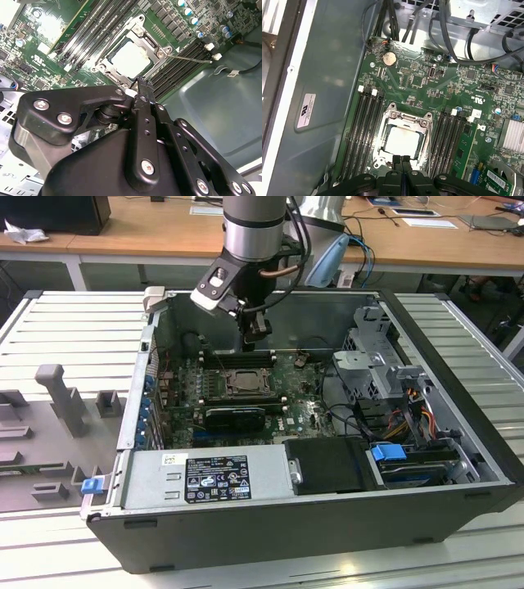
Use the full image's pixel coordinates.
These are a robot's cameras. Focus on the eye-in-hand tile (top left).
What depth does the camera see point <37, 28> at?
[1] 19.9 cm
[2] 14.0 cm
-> [1] 19.9 cm
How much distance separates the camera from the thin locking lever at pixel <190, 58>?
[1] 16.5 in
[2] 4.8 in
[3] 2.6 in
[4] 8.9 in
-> [4] 8.9 in
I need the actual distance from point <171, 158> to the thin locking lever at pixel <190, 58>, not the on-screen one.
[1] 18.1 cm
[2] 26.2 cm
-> [1] 18.1 cm
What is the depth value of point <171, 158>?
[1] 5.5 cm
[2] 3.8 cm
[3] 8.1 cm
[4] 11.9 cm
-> [3] 8.1 cm
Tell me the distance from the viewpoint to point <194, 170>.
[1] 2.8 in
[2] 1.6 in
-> [1] 2.8 in
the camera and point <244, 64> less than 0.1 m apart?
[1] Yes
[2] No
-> [2] No
